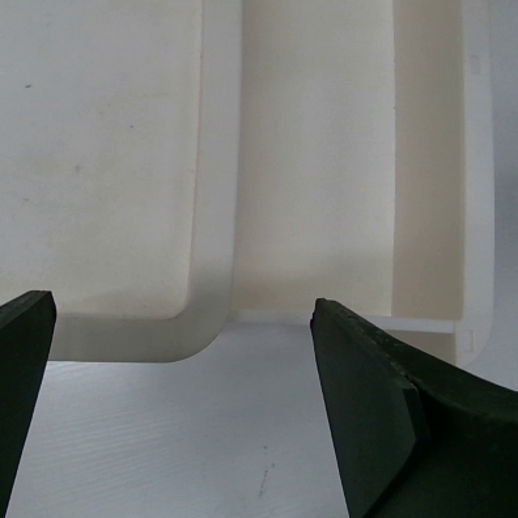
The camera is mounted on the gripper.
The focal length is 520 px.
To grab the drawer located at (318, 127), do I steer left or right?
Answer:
right
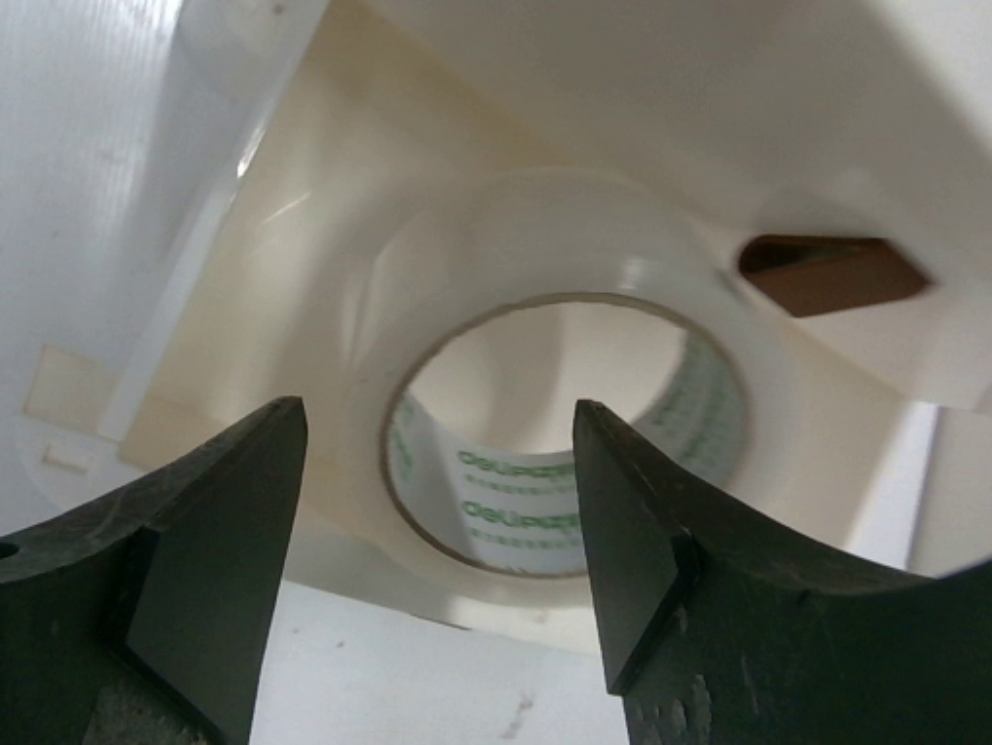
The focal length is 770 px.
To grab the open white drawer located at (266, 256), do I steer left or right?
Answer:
left
